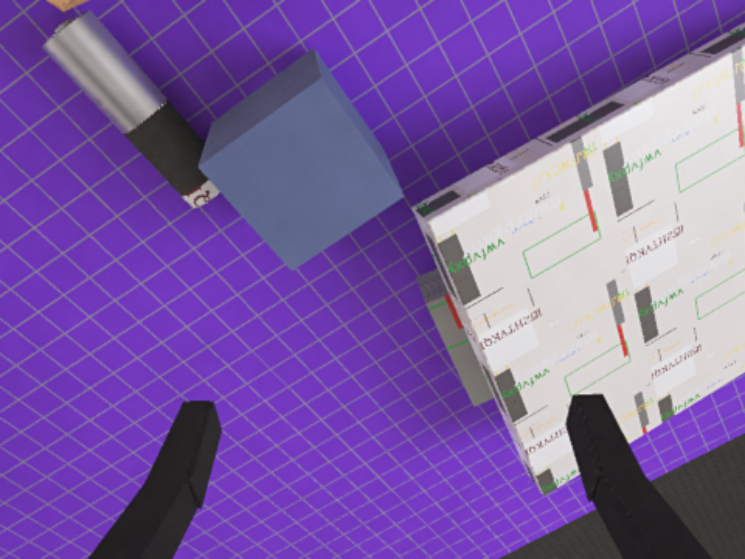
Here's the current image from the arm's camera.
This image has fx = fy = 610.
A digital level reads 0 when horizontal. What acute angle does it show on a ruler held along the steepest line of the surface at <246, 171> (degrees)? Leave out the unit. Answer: 0
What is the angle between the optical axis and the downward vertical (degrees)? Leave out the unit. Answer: 32
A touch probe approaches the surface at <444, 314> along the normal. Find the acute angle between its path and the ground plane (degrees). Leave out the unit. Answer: 90
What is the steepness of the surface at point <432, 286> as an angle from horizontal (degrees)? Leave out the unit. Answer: 90
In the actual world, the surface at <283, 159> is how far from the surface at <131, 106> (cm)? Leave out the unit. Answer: 5.3
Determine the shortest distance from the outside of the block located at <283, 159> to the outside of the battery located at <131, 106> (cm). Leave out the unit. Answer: 0.4
